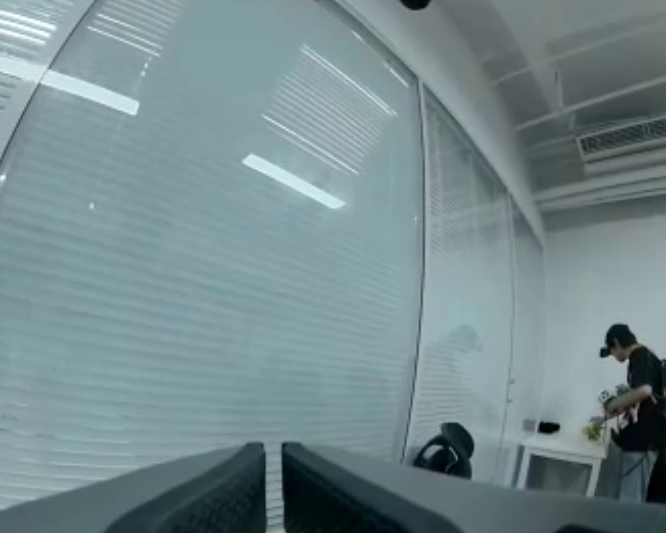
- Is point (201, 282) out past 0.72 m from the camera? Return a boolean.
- False
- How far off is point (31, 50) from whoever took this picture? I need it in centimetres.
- 31.3 cm.
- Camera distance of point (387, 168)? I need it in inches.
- 37.1 in.
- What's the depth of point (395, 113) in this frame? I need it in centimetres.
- 104.0 cm.
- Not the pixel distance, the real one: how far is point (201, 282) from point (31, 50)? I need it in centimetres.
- 52.7 cm.
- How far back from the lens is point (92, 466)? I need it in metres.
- 0.323 m.
